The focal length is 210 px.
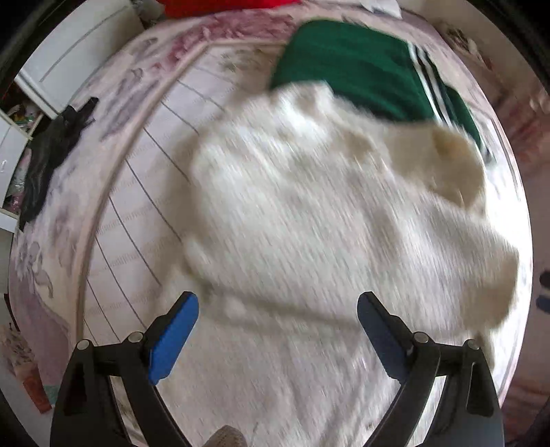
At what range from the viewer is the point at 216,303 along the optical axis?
0.199 metres

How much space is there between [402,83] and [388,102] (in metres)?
0.058

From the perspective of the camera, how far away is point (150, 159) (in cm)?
25.5

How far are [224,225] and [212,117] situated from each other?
187mm

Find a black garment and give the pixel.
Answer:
[51, 154]

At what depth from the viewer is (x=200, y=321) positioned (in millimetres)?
197

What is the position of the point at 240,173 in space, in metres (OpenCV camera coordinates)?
(-0.035, -0.059, 0.198)

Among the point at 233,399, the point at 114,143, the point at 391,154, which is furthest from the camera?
the point at 114,143

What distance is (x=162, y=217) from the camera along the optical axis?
0.232 metres

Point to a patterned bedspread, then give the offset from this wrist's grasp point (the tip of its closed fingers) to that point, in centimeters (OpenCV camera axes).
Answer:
(144, 165), offset (-19.3, -13.6, 12.3)

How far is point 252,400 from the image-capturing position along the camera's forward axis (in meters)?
0.171

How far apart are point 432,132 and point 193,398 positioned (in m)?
0.438

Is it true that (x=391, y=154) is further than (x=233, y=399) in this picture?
Yes

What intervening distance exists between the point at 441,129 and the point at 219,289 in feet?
1.097

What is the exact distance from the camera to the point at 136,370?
0.046 metres

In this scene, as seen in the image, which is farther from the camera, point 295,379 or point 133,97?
point 133,97

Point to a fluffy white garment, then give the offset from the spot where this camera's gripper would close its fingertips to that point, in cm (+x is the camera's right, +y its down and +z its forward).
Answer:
[309, 233], offset (2.9, -3.5, 5.1)

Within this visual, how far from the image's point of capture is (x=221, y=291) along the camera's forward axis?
0.197m

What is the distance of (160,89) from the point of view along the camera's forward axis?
30.2 centimetres

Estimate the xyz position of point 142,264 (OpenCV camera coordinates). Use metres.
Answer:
(-0.162, 0.037, 0.217)
